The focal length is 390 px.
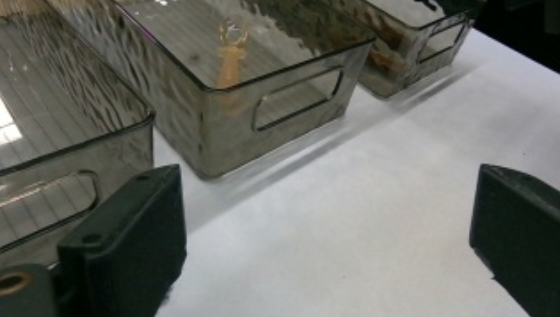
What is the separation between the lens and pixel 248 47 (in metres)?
0.387

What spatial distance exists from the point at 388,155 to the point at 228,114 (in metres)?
0.149

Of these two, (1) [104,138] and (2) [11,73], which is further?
(2) [11,73]

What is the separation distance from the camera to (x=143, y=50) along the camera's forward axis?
24.9 centimetres

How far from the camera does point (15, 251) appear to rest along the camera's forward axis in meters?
0.181

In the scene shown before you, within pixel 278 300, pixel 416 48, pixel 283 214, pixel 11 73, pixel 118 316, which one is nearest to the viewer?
pixel 118 316

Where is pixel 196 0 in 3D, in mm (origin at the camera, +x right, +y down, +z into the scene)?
(-93, -177, 437)

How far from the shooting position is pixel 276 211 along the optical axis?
0.841ft

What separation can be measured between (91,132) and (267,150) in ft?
0.399

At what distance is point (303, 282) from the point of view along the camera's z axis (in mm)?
224

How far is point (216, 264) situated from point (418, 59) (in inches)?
10.50

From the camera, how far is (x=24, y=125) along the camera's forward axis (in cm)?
26.5

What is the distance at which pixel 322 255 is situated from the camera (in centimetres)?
23.8

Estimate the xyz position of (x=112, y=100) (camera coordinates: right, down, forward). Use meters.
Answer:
(-0.094, -0.033, 0.222)

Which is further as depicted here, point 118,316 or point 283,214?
point 283,214

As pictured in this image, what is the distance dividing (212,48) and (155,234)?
1.058ft

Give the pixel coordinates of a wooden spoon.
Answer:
[228,56]

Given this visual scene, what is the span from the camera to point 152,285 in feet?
0.256
